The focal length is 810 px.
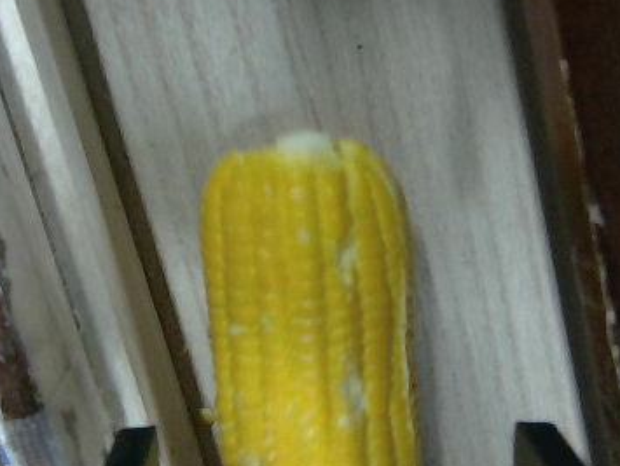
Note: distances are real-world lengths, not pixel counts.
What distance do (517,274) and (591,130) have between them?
0.343 feet

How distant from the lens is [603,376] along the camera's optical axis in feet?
0.482

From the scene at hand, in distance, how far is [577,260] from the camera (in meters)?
0.143

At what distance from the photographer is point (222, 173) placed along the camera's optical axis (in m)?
0.172

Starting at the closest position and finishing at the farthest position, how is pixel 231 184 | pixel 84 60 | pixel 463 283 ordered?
pixel 231 184 → pixel 84 60 → pixel 463 283

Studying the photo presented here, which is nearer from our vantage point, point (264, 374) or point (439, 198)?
point (264, 374)

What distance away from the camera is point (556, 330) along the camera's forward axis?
23.5 cm

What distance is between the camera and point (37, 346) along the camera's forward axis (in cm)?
15.9

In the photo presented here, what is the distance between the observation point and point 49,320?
0.546ft

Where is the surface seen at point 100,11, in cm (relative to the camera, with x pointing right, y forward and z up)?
(-5.4, 20.3, 5.7)

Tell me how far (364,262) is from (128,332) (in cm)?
5.8

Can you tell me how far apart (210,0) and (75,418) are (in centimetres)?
10.7

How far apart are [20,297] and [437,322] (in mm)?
120

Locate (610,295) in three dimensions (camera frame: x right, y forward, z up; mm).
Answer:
(50, 138, -10)

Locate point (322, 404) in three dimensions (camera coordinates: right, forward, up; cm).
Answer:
(0.3, 18.0, -3.7)

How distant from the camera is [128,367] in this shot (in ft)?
0.618

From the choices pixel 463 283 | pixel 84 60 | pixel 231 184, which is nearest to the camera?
pixel 231 184

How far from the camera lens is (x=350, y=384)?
179 mm

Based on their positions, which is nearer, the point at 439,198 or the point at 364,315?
the point at 364,315

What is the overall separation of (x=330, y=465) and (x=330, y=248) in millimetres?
49

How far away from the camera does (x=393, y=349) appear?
0.184 meters

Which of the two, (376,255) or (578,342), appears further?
(578,342)

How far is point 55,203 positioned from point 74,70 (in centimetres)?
4.0
